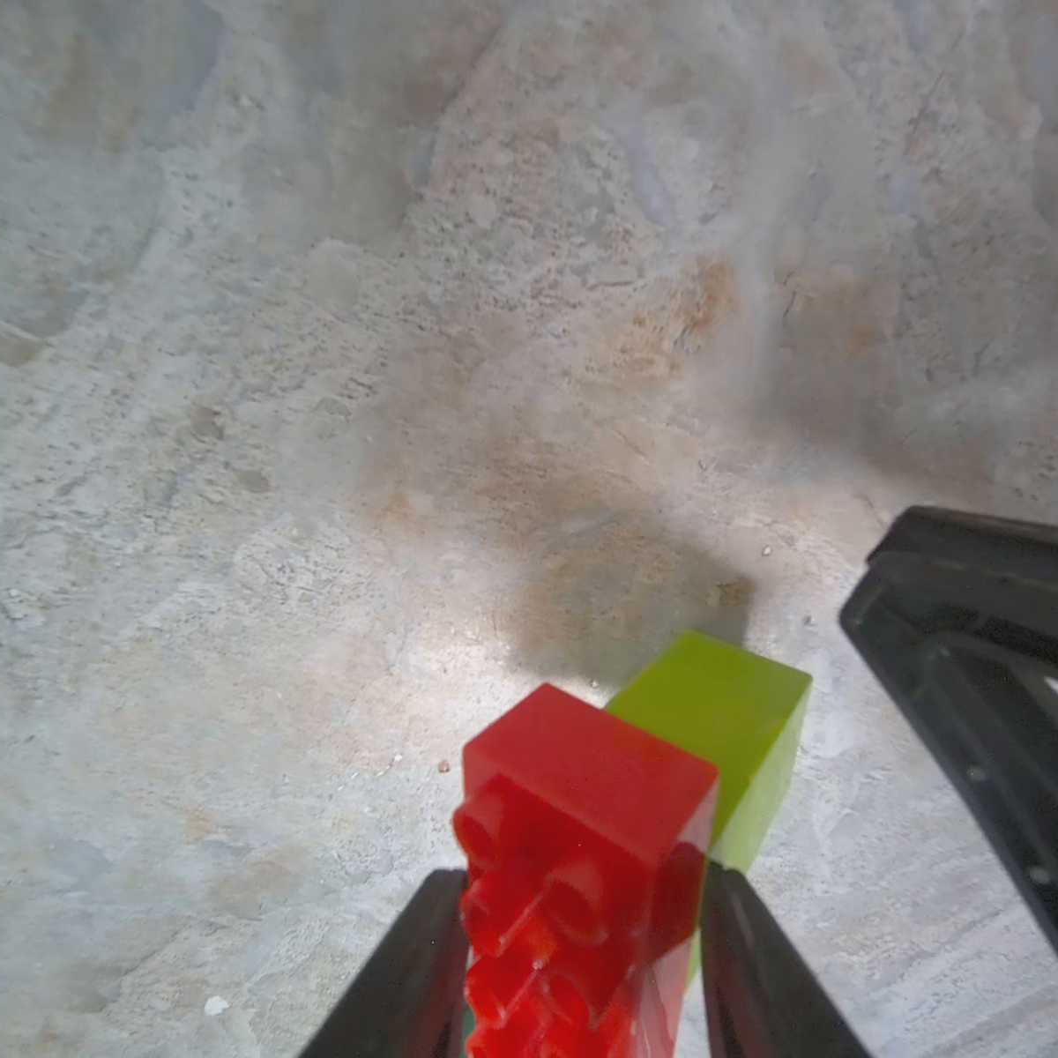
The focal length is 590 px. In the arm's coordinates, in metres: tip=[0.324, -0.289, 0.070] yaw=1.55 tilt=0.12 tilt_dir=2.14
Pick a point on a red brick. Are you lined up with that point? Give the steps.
Red brick: pixel (592, 787)
Going straight down, the gripper lands at: (591, 891)
Gap right in the picture ~ -0.001 m
Gap up in the picture ~ 0.025 m
Picture right, in the arm's axes = (cos(yaw), sin(yaw)) = (cos(1.55), sin(1.55)) = (0.021, 1.000)
Picture up, in the arm's axes = (-sin(yaw), cos(yaw)) = (-1.000, 0.021)
Move = gap right * picture right + gap up * picture up = -0.001 * (0.021, 1.000) + 0.025 * (-1.000, 0.021) = (-0.025, 0.000) m
Target = tip + move = (0.324, -0.289) + (-0.025, 0.000) = (0.299, -0.289) m
Distance to move = sqrt((-0.025)**2 + 0.000**2) = 0.025 m
Lined up (within 0.02 m)? 0.025 >= 0.02, so no
